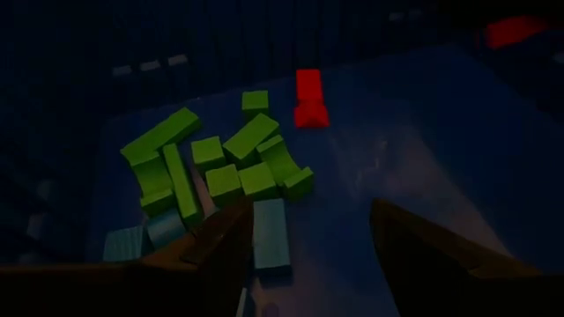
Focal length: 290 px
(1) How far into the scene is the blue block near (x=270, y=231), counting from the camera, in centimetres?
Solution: 23.7 cm
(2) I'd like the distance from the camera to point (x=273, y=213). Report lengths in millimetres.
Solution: 246 mm
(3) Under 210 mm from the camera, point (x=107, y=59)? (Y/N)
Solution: N
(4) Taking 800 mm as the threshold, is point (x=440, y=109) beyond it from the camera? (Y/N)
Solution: N
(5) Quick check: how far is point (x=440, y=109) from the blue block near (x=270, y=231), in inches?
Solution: 10.5 in
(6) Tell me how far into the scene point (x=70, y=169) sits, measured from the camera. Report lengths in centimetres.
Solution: 27.6 cm
